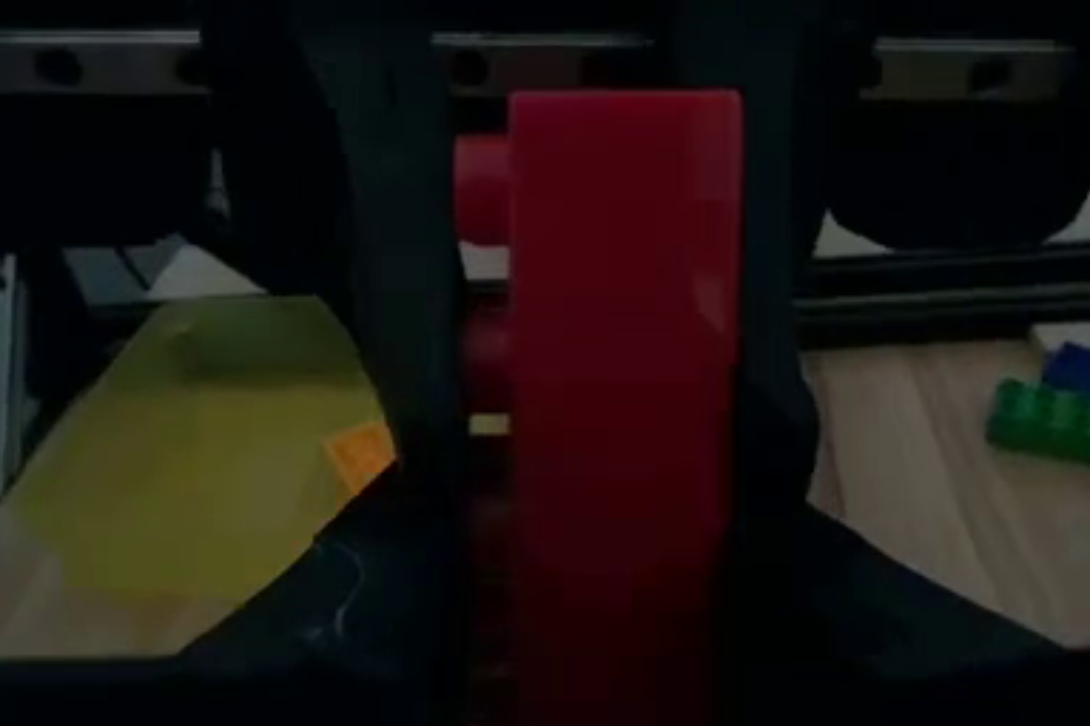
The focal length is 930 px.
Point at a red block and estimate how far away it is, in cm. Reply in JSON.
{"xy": [627, 158], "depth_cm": 7.4}
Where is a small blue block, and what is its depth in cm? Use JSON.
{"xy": [1082, 371], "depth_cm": 49.3}
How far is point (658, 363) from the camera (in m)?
0.07
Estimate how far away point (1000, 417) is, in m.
0.48
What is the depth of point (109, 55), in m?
0.13
